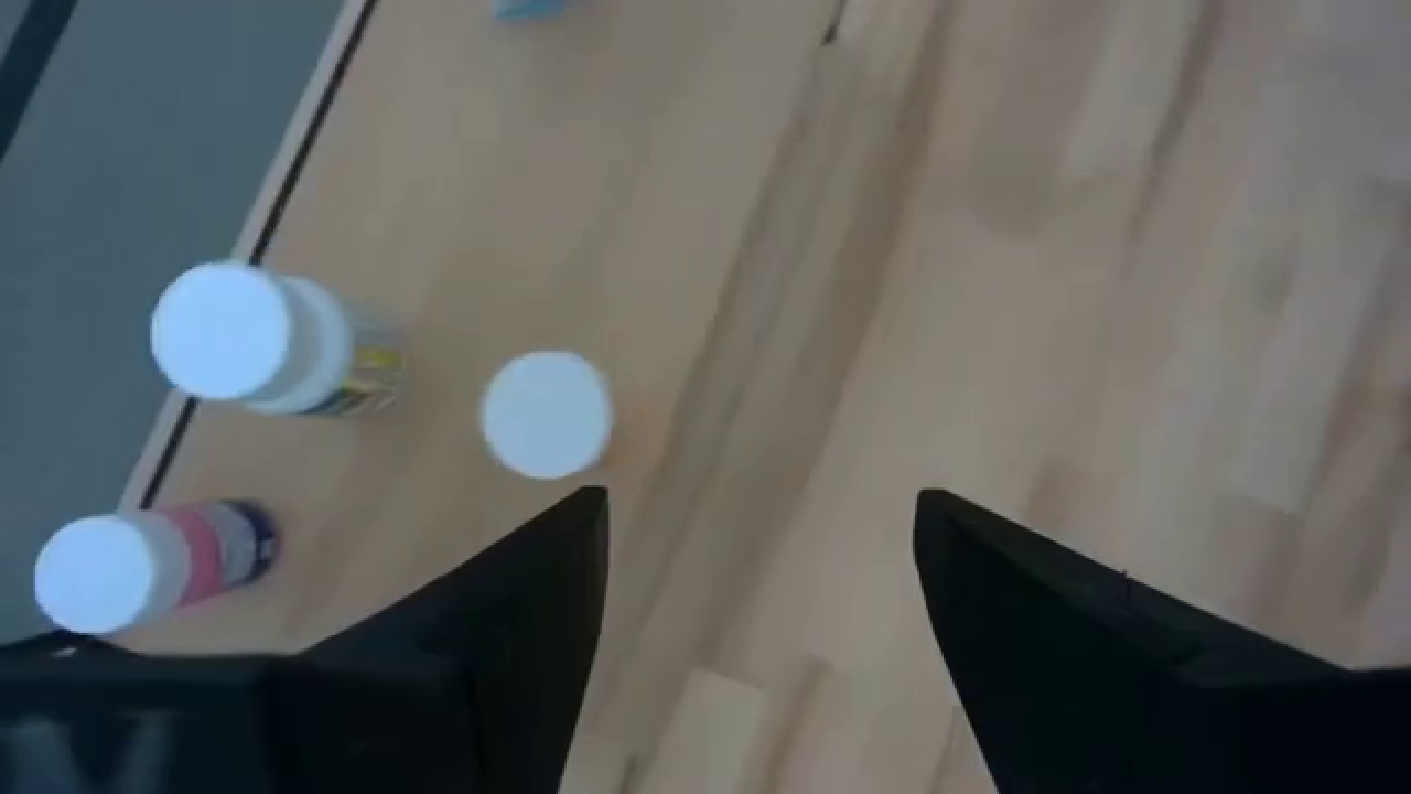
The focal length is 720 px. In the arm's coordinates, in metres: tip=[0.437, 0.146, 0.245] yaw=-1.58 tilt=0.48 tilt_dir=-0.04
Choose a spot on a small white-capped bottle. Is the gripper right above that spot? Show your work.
Small white-capped bottle: pixel (261, 345)
Spot straight below the gripper: (725, 507)
Gap right in the image ~ -0.147 m
Gap up in the image ~ 0.052 m
Image right, in the arm's axes = (cos(yaw), sin(yaw)) = (cos(-1.58), sin(-1.58)) = (-0.009, -1.000)
Image up, in the arm's axes = (-sin(yaw), cos(yaw)) = (1.000, -0.009)
Move = gap right * image right + gap up * image up = -0.147 * (-0.009, -1.000) + 0.052 * (1.000, -0.009) = (0.053, 0.147) m
New position = tip + move = (0.437, 0.146) + (0.053, 0.147) = (0.490, 0.293) m
Length of the move = sqrt(0.053**2 + 0.147**2) = 0.156 m
Lined up (within 0.02 m)? 0.156 >= 0.02, so no
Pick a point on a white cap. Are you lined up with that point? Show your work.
White cap: pixel (545, 409)
Spot straight below the gripper: (725, 507)
Gap right in the image ~ -0.066 m
Gap up in the image ~ 0.035 m
Image right, in the arm's axes = (cos(yaw), sin(yaw)) = (cos(-1.58), sin(-1.58)) = (-0.009, -1.000)
Image up, in the arm's axes = (-sin(yaw), cos(yaw)) = (1.000, -0.009)
Move = gap right * image right + gap up * image up = -0.066 * (-0.009, -1.000) + 0.035 * (1.000, -0.009) = (0.036, 0.066) m
New position = tip + move = (0.437, 0.146) + (0.036, 0.066) = (0.473, 0.212) m
Length of the move = sqrt(0.036**2 + 0.066**2) = 0.075 m
Lined up (within 0.02 m)? 0.075 >= 0.02, so no
